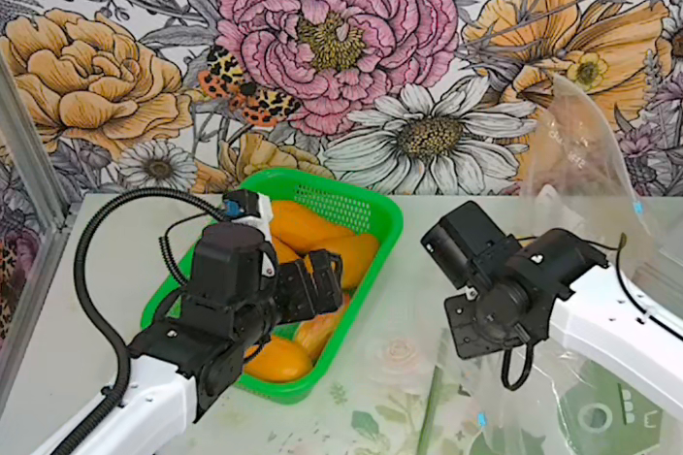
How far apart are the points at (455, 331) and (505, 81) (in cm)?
48.7
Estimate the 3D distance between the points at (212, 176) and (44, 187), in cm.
27.4
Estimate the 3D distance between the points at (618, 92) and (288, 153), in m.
0.52
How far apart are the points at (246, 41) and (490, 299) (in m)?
0.61
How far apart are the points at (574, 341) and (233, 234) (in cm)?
31.2
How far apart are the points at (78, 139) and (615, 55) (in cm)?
83.5
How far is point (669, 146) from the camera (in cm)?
119.5
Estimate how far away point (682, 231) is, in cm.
99.1
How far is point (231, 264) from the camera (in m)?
0.64
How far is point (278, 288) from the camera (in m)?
0.76
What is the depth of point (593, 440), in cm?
93.0
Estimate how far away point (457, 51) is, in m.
1.05
